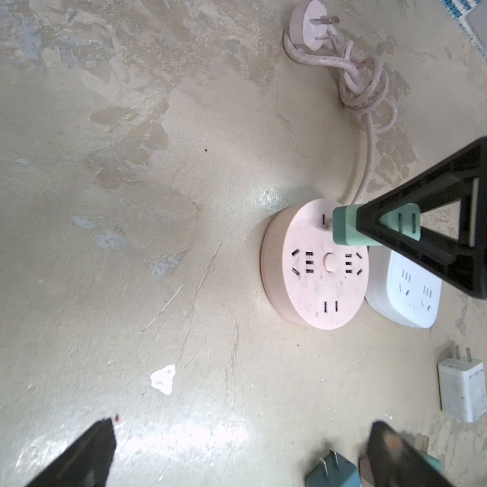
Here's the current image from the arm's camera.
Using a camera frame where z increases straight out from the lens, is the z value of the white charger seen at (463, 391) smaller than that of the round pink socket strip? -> no
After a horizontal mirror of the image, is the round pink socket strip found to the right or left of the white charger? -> right
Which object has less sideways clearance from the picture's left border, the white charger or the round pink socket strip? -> the round pink socket strip
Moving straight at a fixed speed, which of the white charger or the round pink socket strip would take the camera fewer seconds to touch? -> the round pink socket strip
